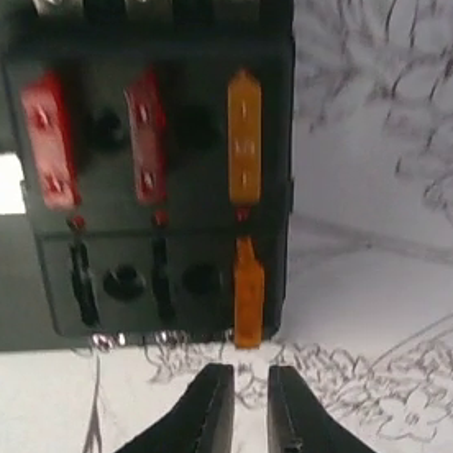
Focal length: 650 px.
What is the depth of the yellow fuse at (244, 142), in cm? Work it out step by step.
Physical size: about 2.2 cm
Edges: (244, 71), (244, 204)
Apparent size = 204 - 71 = 133 px
Distance from the camera = focal length * physical size / apparent size = 650 * 2.2 / 133 = 10.8 cm
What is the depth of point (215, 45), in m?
0.101
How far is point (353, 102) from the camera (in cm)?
12.8
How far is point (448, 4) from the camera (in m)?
0.119
